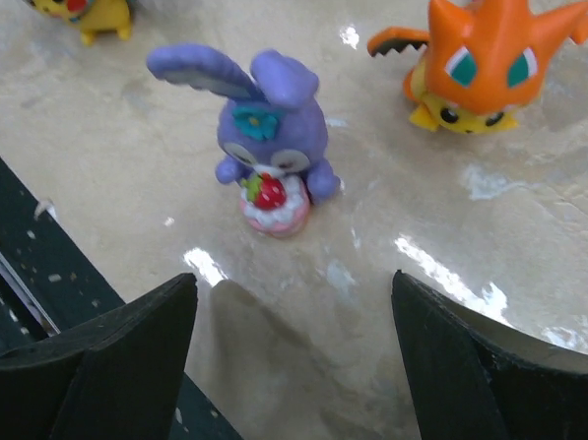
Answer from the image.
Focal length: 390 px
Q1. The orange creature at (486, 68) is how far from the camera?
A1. Around 10.5 centimetres.

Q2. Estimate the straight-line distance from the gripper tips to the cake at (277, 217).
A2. About 2.6 centimetres from the cake at (277, 217).

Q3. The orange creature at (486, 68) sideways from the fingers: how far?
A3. About 5.3 centimetres right.

